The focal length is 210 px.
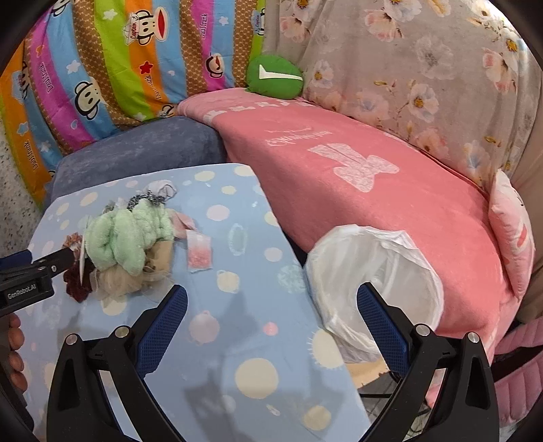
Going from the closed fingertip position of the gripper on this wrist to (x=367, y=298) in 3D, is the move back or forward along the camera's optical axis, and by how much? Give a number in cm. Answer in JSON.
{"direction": "back", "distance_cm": 3.4}

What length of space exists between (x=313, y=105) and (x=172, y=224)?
41.96 inches

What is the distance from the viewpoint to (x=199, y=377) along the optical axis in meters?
0.196

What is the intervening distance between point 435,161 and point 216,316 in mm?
1046

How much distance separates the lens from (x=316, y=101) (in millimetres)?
1071

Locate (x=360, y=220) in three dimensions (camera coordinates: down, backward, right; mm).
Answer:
(-17, -424, 187)

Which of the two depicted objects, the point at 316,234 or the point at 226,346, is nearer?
the point at 226,346

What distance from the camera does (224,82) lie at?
38.06 inches

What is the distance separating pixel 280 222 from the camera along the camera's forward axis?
0.630 meters

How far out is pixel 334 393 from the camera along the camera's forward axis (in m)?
0.195

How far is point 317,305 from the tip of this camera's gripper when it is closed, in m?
0.173

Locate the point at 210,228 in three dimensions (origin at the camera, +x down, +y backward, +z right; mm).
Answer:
(0, -371, -114)

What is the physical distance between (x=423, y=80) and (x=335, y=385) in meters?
1.063

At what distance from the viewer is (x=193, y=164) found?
0.750 metres

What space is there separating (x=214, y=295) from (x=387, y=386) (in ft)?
3.476

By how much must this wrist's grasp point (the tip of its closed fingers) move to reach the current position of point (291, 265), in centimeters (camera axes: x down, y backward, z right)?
(2.3, -20.5, 2.8)

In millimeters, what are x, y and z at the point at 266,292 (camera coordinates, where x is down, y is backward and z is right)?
(92, -295, -10)

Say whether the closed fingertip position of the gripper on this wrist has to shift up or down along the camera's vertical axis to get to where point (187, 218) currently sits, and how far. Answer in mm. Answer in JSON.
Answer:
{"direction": "up", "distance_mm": 54}

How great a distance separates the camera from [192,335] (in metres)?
0.234

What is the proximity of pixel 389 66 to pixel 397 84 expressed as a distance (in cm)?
9.6

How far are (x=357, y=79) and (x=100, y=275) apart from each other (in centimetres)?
119.5

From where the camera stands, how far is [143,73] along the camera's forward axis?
61.7 cm

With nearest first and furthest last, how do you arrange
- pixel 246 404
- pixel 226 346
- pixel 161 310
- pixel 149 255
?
pixel 161 310 < pixel 246 404 < pixel 226 346 < pixel 149 255

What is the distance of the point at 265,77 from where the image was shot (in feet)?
3.284

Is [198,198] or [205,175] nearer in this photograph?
[198,198]

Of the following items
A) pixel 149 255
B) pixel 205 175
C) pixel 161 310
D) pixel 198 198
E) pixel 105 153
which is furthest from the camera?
pixel 105 153

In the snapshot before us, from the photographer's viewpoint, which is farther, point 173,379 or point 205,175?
point 205,175
